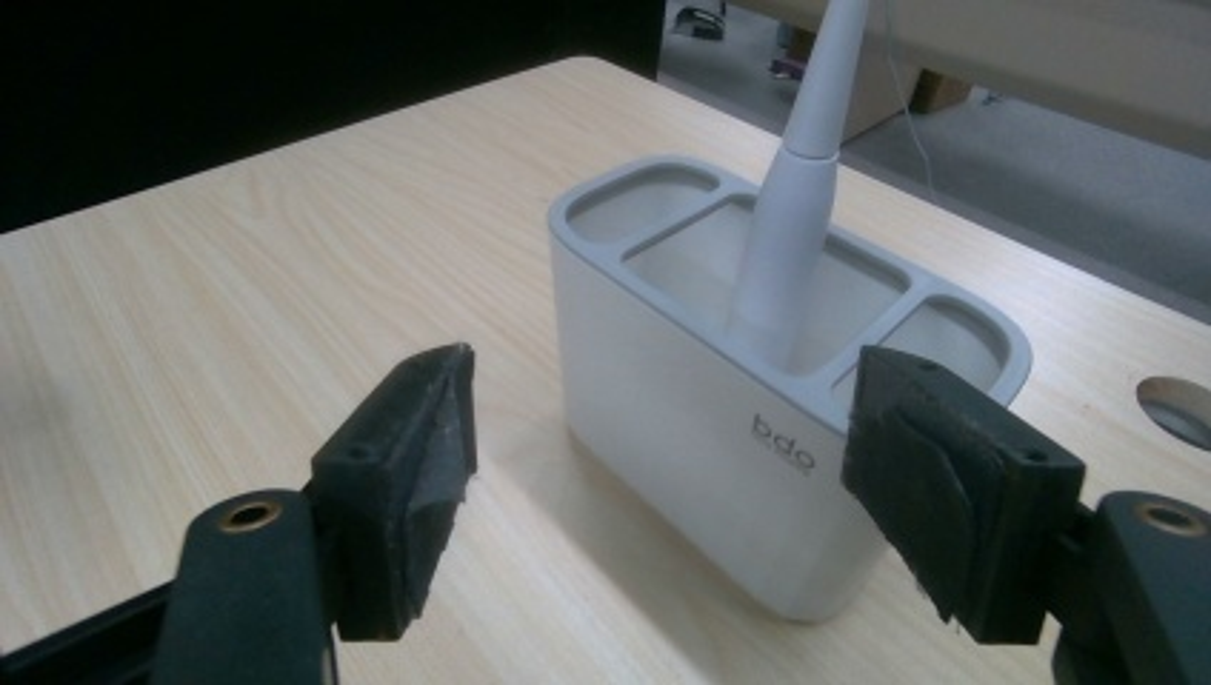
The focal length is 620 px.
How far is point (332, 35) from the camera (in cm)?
86.7
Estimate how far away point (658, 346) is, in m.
0.192
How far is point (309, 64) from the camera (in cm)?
86.1
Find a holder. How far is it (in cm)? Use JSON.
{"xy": [686, 415], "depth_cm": 20.0}
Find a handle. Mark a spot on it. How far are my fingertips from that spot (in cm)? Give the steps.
Where the fingertips would meet: at (653, 378), depth: about 11.2 cm
Handle: at (792, 215), depth: about 18.1 cm
Ahead = object depth - fingertip depth = 18.1 - 11.2 = 6.9 cm
Right of the fingertips: about 4.6 cm
Down from the fingertips: about -4.3 cm
Total distance = sqrt(ahead^2 + right^2 + down^2) = sqrt(6.9^2 + 4.6^2 + (-4.3)^2) = 9.3 cm
